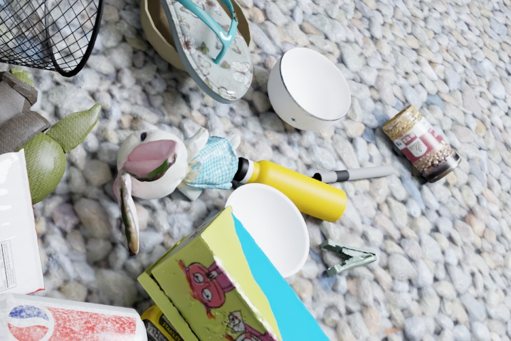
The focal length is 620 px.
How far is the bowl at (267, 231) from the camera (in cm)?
69.6
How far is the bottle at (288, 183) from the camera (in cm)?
74.9
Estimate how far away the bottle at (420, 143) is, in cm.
89.8
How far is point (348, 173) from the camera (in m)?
0.827
